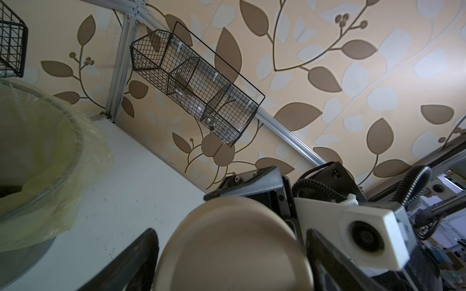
Input: Determine the axial distance between the fingertips and the yellow plastic bag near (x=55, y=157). (in centimeters) Reply in plain English.
Output: About 20.9 centimeters.
Input: Please report the left/right offset of the yellow plastic bag from the gripper. (in centimeters) Reply in plain English.
Output: It's 34.2 centimeters left.
